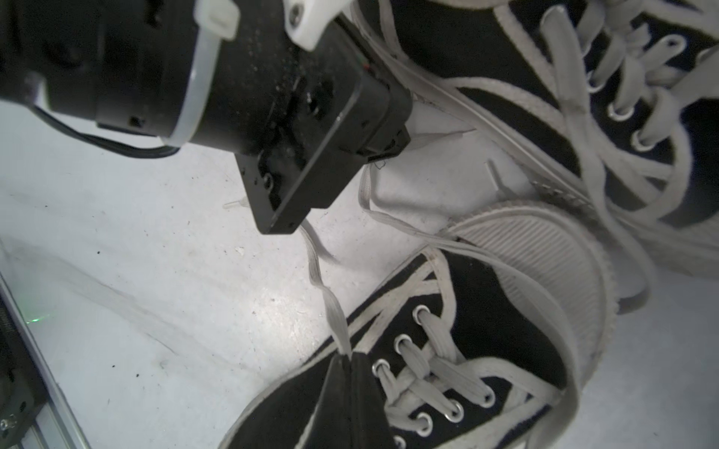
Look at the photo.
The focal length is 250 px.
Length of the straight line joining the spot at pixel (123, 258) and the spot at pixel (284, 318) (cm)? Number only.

17.5

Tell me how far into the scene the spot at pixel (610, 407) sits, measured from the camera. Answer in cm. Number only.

13.3

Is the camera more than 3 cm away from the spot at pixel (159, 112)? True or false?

True

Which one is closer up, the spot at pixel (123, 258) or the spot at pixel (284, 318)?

spot at pixel (284, 318)

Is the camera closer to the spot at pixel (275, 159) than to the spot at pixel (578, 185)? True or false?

True

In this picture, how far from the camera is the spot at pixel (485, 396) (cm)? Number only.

11.3

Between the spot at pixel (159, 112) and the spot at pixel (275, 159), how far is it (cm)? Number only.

3.3

